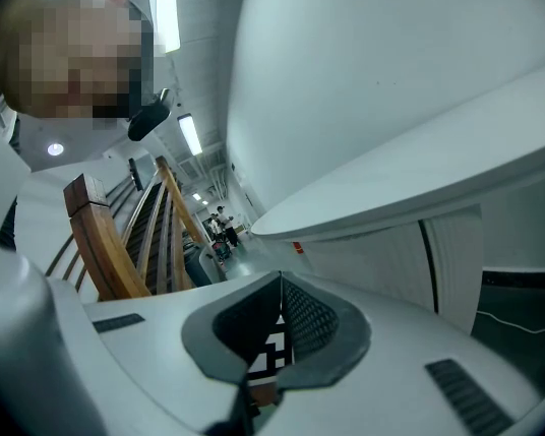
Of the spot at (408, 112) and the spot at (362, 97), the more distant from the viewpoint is the spot at (362, 97).
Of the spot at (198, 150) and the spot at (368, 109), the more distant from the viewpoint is the spot at (198, 150).
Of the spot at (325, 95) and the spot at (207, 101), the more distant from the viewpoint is the spot at (207, 101).
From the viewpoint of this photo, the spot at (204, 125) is 2.219 m away.
